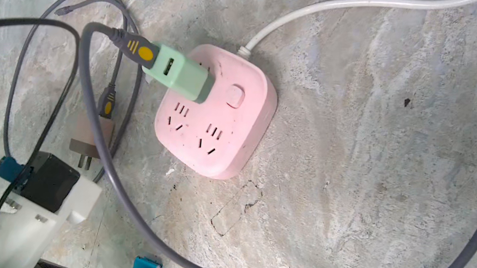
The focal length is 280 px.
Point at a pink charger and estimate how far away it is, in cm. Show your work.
Position in the image: (211, 132)
Edges: (185, 163), (245, 60)
Apparent span = sqrt((245 - 185)^2 + (163 - 60)^2) = 119 px
True span ≈ 9.8 cm
Depth = focal length * true span / apparent span = 280 * 9.8 / 119 = 23.1 cm
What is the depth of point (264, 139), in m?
0.25
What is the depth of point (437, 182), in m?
0.19
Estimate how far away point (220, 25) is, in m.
0.29
